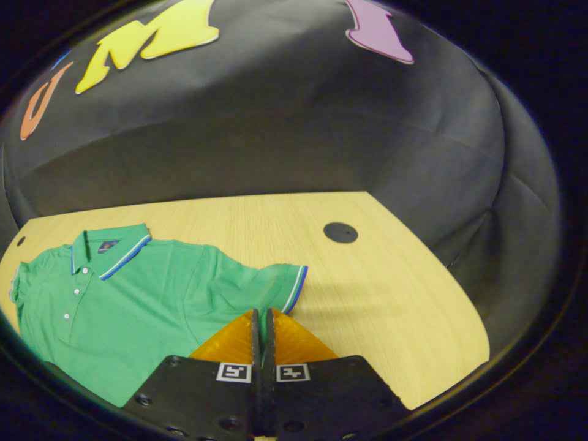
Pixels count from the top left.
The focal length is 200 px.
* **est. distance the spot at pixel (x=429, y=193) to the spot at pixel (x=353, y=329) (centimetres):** 37.4
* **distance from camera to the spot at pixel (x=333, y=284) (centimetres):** 20.4
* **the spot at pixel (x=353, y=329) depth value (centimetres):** 15.5
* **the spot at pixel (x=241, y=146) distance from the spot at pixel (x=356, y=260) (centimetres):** 25.1
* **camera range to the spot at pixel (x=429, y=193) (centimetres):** 36.2
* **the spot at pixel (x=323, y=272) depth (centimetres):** 21.9
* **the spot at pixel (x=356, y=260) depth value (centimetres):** 23.9
